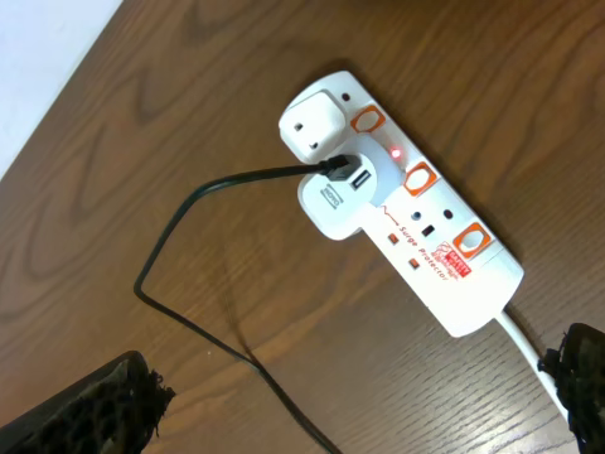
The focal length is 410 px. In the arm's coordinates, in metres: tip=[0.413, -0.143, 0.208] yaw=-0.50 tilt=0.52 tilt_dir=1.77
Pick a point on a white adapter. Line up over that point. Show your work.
White adapter: pixel (397, 201)
Spot straight below the gripper: (441, 267)
Gap right in the picture ≈ -0.030 m
Gap up in the picture ≈ 0.045 m
Picture right, in the arm's axes = (cos(yaw), sin(yaw)) = (cos(-0.50), sin(-0.50)) = (0.878, -0.479)
Picture up, in the arm's axes = (-sin(yaw), cos(yaw)) = (0.479, 0.878)
Move = gap right × picture right + gap up × picture up = -0.030 × (0.878, -0.479) + 0.045 × (0.479, 0.878) = (-0.005, 0.054) m
Goal = tip + move = (0.413, -0.143) + (-0.005, 0.054) = (0.408, -0.089) m
Distance to move = √((-0.005)² + 0.054²) = 0.054 m
Lined up to begin with (within 0.02 m)? 0.054 ≥ 0.02, so no
